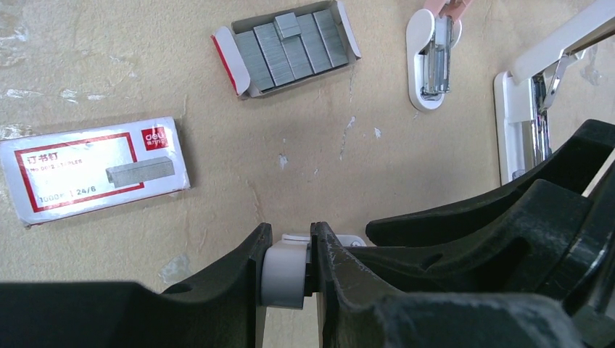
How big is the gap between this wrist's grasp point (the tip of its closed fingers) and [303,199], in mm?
49

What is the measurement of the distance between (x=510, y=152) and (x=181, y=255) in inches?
10.17

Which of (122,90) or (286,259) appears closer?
(286,259)

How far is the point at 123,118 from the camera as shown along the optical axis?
157 mm

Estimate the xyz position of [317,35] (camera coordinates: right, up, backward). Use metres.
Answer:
(0.003, 0.086, -0.189)

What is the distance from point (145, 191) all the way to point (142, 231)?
0.027m

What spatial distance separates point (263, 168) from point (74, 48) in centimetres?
10.9

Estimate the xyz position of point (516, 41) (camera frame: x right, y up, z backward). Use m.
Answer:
(0.179, 0.119, -0.271)

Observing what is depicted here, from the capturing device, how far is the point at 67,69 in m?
0.147

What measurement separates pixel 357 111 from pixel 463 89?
100mm

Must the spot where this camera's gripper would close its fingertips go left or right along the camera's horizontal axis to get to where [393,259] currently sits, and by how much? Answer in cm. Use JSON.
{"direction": "right", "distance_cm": 4.1}

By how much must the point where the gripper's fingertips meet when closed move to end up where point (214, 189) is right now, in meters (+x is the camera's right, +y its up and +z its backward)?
(-0.047, 0.018, -0.027)

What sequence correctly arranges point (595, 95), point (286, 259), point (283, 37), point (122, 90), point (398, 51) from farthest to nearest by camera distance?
point (595, 95)
point (398, 51)
point (283, 37)
point (122, 90)
point (286, 259)

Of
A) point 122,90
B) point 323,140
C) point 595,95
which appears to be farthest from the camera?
point 595,95

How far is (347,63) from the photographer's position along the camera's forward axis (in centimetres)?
19.7

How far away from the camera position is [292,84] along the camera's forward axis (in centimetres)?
18.1

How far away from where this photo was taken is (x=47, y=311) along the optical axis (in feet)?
0.101

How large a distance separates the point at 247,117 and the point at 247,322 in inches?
4.86

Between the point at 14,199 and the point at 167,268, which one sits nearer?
the point at 14,199

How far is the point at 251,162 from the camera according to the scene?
0.183 meters

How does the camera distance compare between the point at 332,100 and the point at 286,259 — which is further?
the point at 332,100

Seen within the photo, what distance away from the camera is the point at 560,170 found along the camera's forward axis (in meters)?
0.109

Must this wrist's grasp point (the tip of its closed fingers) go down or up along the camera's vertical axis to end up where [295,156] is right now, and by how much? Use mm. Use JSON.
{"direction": "up", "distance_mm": 38}

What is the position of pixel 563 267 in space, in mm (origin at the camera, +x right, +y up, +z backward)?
(55, -20, -67)

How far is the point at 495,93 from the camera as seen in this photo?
258 millimetres

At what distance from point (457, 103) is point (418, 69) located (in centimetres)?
5.2

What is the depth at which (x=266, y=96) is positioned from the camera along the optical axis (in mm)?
185
